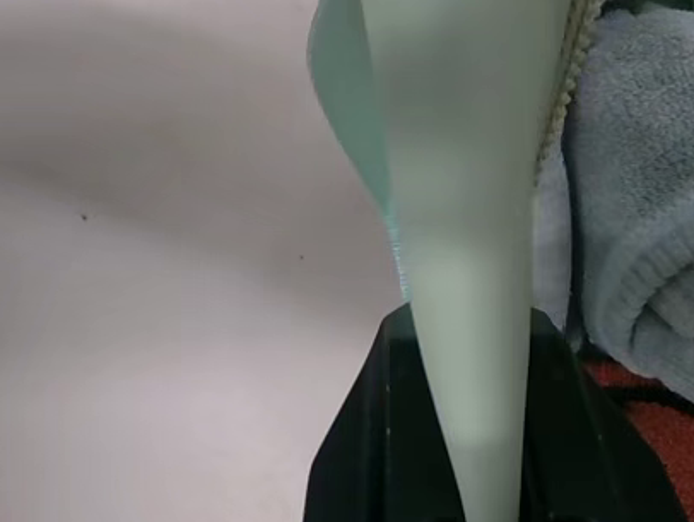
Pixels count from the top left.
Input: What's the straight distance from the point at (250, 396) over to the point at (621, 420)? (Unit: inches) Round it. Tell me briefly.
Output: distance from the point at (250, 396) to the point at (621, 420) is roughly 7 in
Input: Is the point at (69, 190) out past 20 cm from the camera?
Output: yes
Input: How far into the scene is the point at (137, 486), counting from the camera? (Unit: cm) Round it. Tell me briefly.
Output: The z-distance from the camera to the point at (137, 486) is 23 cm.
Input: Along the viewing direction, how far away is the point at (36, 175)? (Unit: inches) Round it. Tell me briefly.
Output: From where the picture was taken, the point at (36, 175) is about 10 in away.
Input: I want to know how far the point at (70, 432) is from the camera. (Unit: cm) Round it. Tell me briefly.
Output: From where the picture was taken, the point at (70, 432) is about 24 cm away.
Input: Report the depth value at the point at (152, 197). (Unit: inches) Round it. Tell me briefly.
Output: The distance from the camera to the point at (152, 197) is 10 in.
